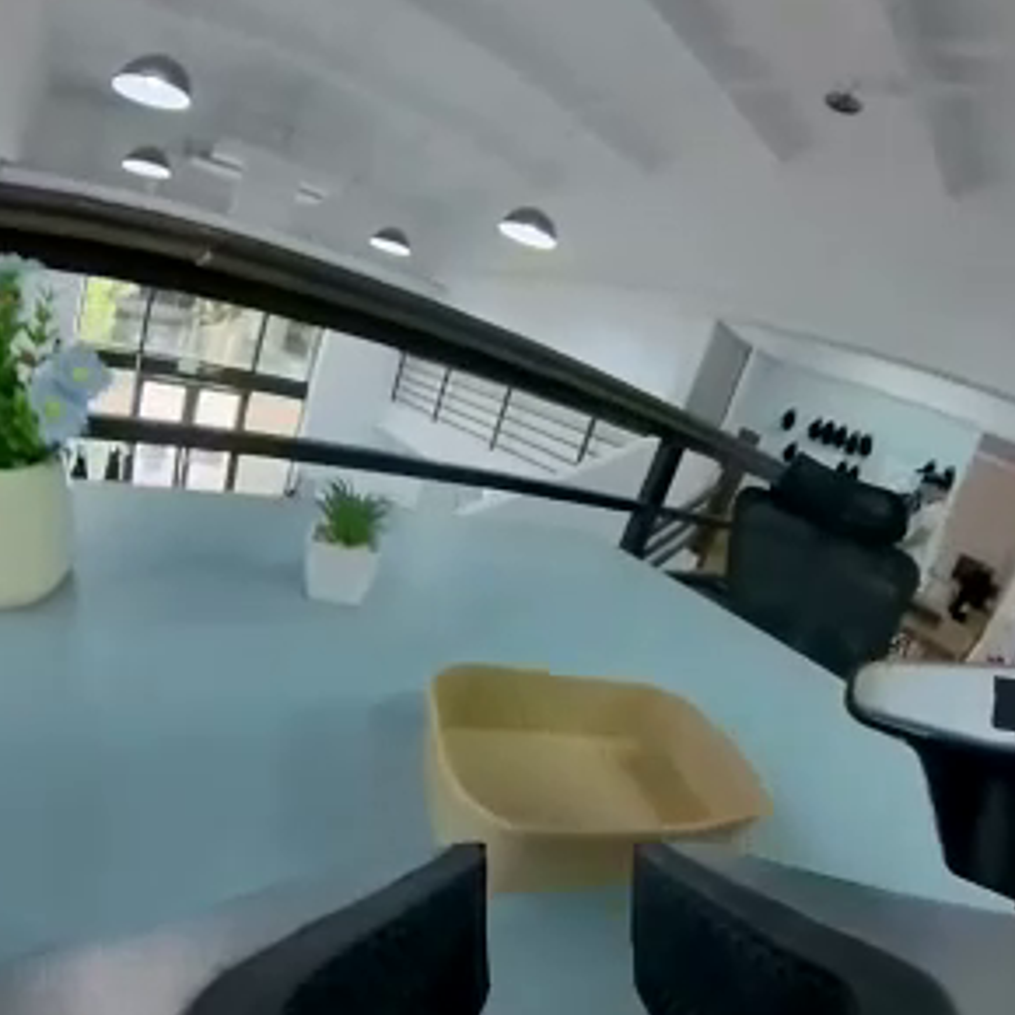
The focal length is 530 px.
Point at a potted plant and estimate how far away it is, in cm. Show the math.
Location: (351, 519)
Edges: (333, 599), (357, 493)
Apparent size = sqrt((357 - 333)^2 + (599 - 493)^2) = 109 px
Physical size: about 7.7 cm
Distance from the camera = focal length * physical size / apparent size = 530 * 7.7 / 109 = 37.4 cm
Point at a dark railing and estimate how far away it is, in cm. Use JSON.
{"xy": [397, 313], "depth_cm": 60.9}
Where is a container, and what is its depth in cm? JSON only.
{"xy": [544, 768], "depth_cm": 27.2}
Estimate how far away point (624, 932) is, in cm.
19.4
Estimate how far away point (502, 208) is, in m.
4.915
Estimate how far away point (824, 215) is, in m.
3.381
